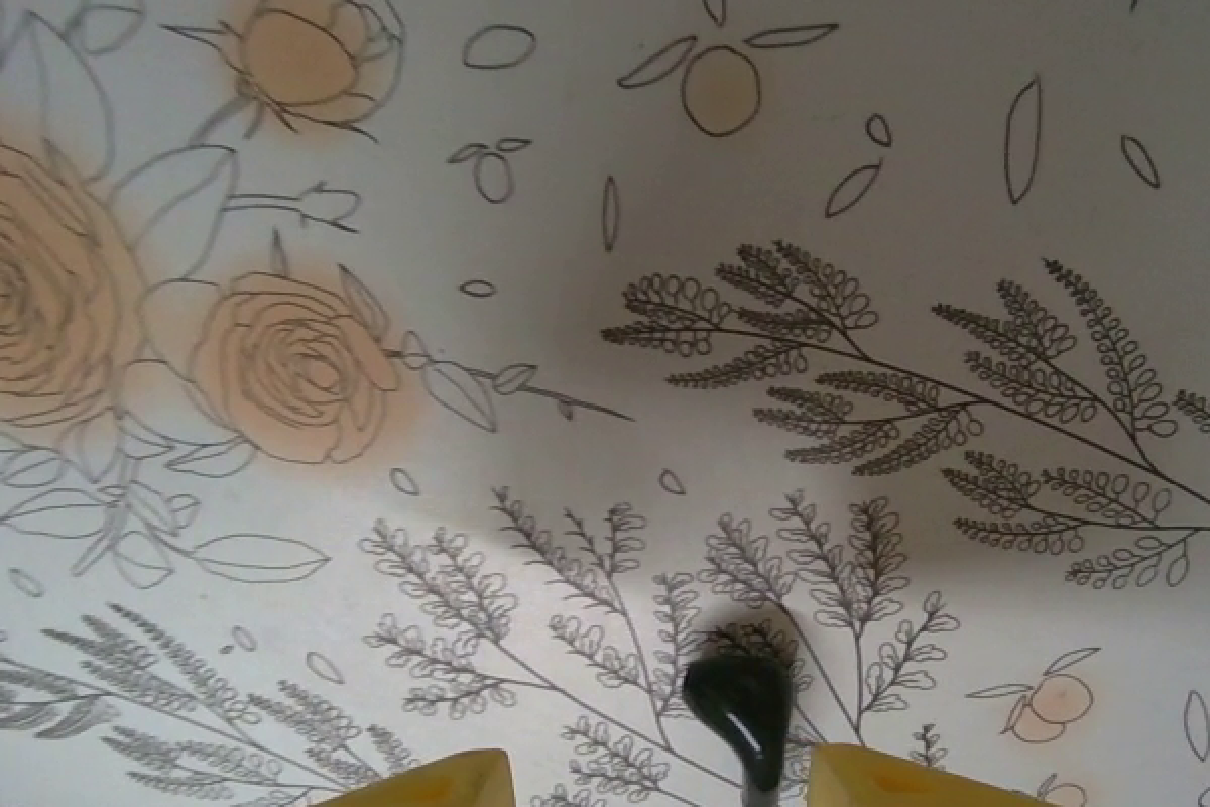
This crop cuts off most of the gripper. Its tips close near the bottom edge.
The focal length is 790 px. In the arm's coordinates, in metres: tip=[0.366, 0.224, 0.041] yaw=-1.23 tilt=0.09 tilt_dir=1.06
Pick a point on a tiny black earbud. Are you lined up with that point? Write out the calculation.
Tiny black earbud: pixel (737, 695)
Spot straight below the gripper: (668, 650)
Offset right in the picture ≈ 0.009 m
Offset up in the picture ≈ -0.003 m
Picture right, in the arm's axes = (cos(yaw), sin(yaw)) = (cos(-1.23), sin(-1.23)) = (0.334, -0.942)
Picture up, in the arm's axes = (-sin(yaw), cos(yaw)) = (0.942, 0.334)
Move = offset right * picture right + offset up * picture up = 0.009 * (0.334, -0.942) + (-0.003) * (0.942, 0.334) = (0.000, -0.009) m
Target = tip + move = (0.366, 0.224) + (0.000, -0.009) = (0.366, 0.215) m
Length of the move = sqrt(0.000^2 + (-0.009)^2) = 0.009 m
Lined up (within 0.02 m)? 0.009 < 0.02, so yes
